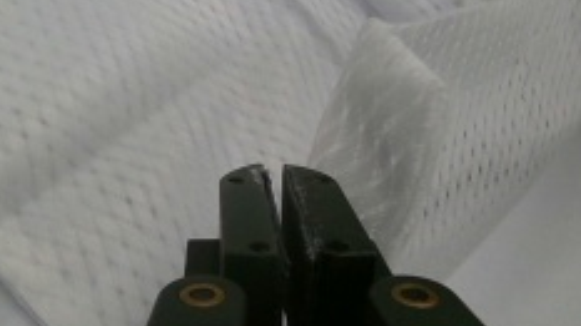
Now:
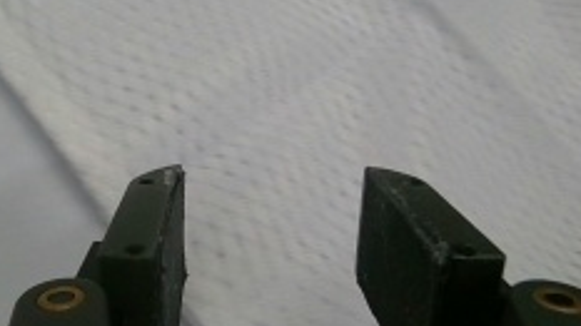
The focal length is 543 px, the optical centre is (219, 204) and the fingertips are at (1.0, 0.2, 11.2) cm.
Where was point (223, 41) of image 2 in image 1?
[94, 46]
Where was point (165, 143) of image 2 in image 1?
[33, 161]
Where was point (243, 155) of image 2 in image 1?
[117, 170]
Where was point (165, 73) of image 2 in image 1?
[32, 83]
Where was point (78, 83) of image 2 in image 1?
out of view
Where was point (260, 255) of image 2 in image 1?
[129, 281]
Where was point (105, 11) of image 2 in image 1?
out of view
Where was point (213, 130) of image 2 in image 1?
[85, 145]
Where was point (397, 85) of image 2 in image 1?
[269, 94]
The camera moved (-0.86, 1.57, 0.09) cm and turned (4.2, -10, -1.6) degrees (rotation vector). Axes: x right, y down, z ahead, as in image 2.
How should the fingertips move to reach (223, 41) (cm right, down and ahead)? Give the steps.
Same point in image 1: (94, 46)
Lens distortion: small
Without the rotation = (94, 46) rotated by (-4.2, 10, 1.6) degrees = (196, 90)
Disparity in y = 90 − 41 = 49 px
Pixels from centre = 90 − 204 = -114 px
Depth = (focal length × move down − pixels from centre × move ahead) ÷ disparity = (543 × 1.57 − (-114) × 0.09) ÷ 49 = (852.51 − (-10.26)) ÷ 49 = 862.77 ÷ 49 = 17.6 cm
Right of the camera = (x − centre x) × depth ÷ focal length = (223 − 219) × 17.6 ÷ 543 = 0.1 cm
Down from the camera = (y − centre y) × depth ÷ focal length = (41 − 204) × 17.6 ÷ 543 = -5.3 cm
From the fingertips = (right, down, depth) − fingertips = (0.1, -5.3, 17.6) − (1.0, 0.2, 11.2) = (-0.9, -5.5, 6.4) cm
Between the fingers? no
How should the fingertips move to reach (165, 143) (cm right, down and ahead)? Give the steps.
Same point in image 1: (33, 161)
Lens distortion: small
Without the rotation = (33, 161) rotated by (-4.2, 10, 1.6) degrees = (135, 198)
Disparity in y = 198 − 143 = 55 px
Pixels from centre = 198 − 204 = -6 px
Depth = (focal length × move down − pixels from centre × move ahead) ÷ disparity = (543 × 1.57 − (-6) × 0.09) ÷ 55 = (852.51 − (-0.54)) ÷ 55 = 853.05 ÷ 55 = 15.5 cm
Right of the camera = (x − centre x) × depth ÷ focal length = (165 − 219) × 15.5 ÷ 543 = -1.5 cm
Down from the camera = (y − centre y) × depth ÷ focal length = (143 − 204) × 15.5 ÷ 543 = -1.7 cm
From the fingertips = (right, down, depth) − fingertips = (-1.5, -1.7, 15.5) − (1.0, 0.2, 11.2) = (-2.5, -1.9, 4.3) cm
Between the fingers? no
